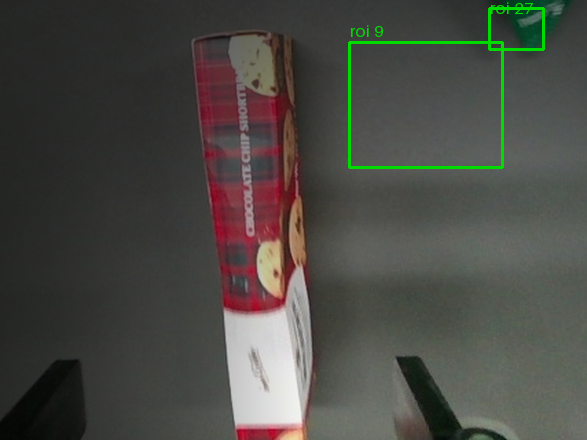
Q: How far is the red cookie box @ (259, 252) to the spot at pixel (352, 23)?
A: Estimated: 160 mm.
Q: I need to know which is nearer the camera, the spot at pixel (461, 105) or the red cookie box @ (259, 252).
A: It looks like the red cookie box @ (259, 252) is nearer.
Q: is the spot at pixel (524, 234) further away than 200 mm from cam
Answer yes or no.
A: Yes
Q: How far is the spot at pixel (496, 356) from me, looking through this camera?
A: The spot at pixel (496, 356) sits about 387 mm away.
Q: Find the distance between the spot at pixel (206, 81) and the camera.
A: The depth is 255 mm.
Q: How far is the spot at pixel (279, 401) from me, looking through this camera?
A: The camera is 299 mm from the spot at pixel (279, 401).
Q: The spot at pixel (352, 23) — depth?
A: Looks like 331 mm.
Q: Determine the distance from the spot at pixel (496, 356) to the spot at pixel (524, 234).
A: They're about 91 mm apart.
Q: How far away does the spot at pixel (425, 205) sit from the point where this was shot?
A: Around 361 mm.
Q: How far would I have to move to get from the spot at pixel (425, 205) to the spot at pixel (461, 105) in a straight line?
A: Just about 69 mm.
